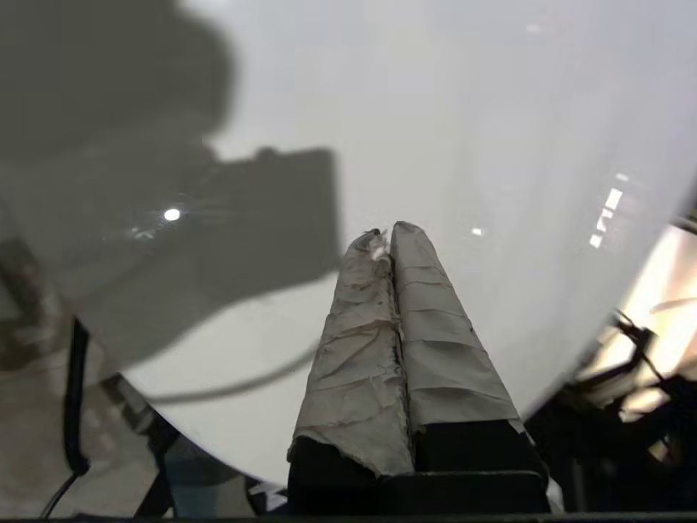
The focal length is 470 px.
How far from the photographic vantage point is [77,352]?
659 millimetres

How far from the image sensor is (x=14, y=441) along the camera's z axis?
26.50 inches

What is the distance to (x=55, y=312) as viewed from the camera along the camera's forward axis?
2.066 ft

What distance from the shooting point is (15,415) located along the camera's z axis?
65.9 centimetres

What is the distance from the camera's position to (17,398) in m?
0.650

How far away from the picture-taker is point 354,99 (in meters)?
0.187
